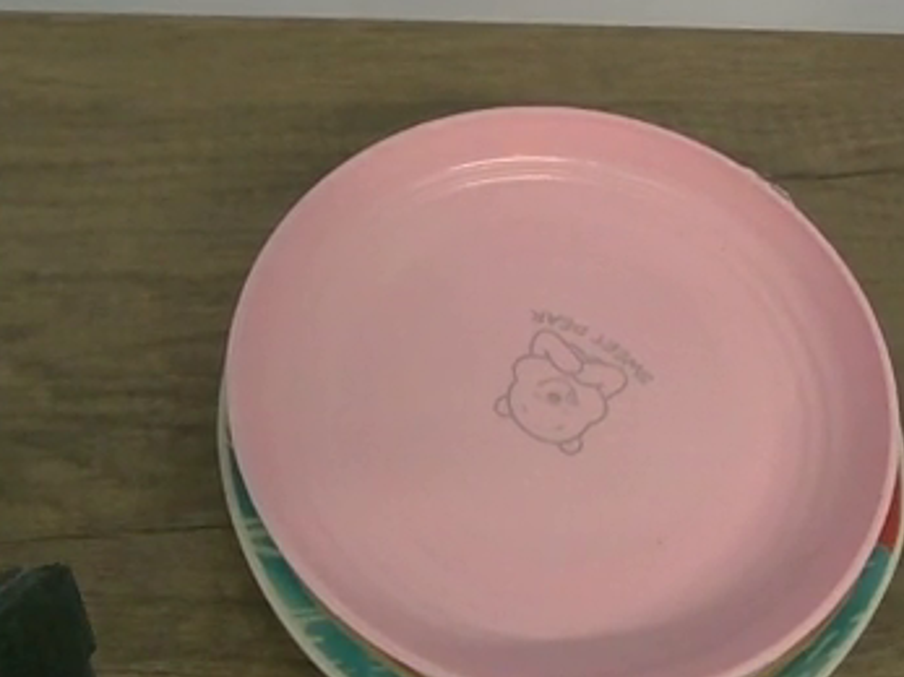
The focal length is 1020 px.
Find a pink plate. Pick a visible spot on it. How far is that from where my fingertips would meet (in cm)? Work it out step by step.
Where the fingertips would meet: at (561, 625), depth ≈ 9.5 cm
Pink plate: at (564, 399), depth ≈ 32.0 cm
Ahead = object depth − fingertip depth = 32.0 − 9.5 = 22.5 cm
Right of the fingertips ≈ 0.2 cm
Down from the fingertips ≈ 1.1 cm
Distance = √(ahead² + right² + down²) = √(22.5² + 0.2² + 1.1²) = 22.5 cm
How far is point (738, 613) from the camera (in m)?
0.277
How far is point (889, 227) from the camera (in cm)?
41.7
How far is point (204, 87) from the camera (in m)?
0.414
